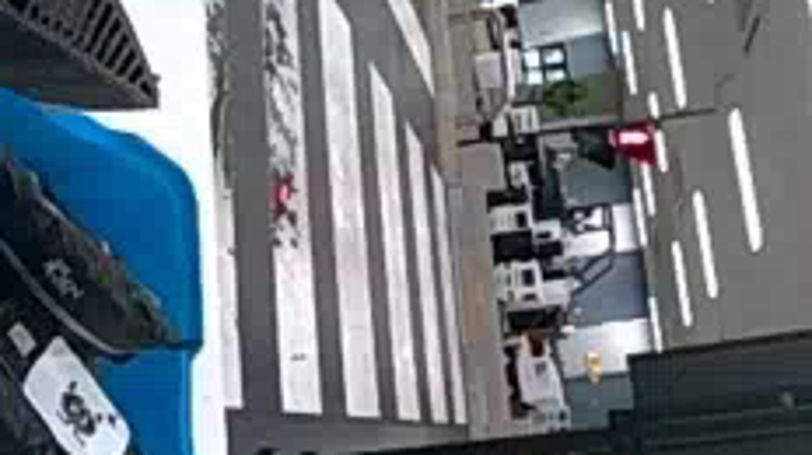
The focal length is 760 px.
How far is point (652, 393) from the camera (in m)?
1.660
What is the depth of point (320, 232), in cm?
337.0
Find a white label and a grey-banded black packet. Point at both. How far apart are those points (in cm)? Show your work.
White label: at (82, 418), depth: about 37.4 cm
Grey-banded black packet: at (68, 267), depth: about 36.8 cm
Gap across the image: about 7.4 cm
Depth gap = 37.4 - 36.8 = 0.6 cm
Straight-line distance = sqrt(gap across the image^2 + depth gap^2) = sqrt(7.4^2 + 0.6^2) = 7.4 cm
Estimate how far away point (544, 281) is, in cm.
913.3
